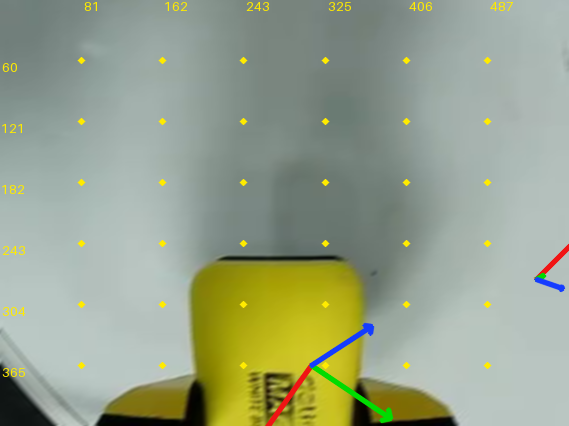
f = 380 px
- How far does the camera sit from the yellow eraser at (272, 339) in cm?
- Close to 10.0 cm.
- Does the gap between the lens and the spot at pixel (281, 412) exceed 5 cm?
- yes
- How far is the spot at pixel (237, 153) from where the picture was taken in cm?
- That's 15.8 cm.
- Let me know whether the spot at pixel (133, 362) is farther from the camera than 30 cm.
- no
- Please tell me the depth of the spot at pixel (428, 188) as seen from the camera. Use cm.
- 15.9 cm.
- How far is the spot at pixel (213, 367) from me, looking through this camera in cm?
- Somewhere near 10.0 cm.
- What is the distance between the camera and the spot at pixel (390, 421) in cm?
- It's roughly 7.5 cm from the lens.
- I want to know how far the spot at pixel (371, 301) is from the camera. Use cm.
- 15.8 cm from the camera.
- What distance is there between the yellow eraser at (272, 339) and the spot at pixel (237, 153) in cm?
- Around 8.6 cm.
